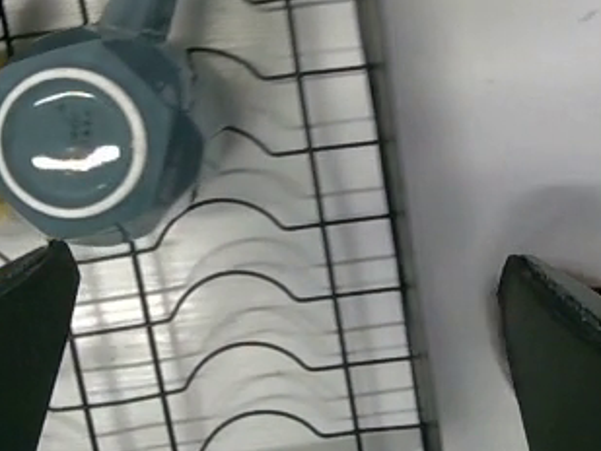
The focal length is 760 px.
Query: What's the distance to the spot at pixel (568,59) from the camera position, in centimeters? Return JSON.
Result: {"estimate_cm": 37.3}
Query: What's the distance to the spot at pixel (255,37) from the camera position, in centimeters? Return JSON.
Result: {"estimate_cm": 36.2}
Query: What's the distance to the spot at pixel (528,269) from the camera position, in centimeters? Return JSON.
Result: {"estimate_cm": 13.6}
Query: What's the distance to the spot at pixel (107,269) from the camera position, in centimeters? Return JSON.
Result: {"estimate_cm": 37.2}
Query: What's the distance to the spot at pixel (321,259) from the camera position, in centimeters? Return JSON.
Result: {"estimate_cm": 38.2}
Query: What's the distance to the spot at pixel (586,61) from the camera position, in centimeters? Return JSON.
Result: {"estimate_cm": 37.4}
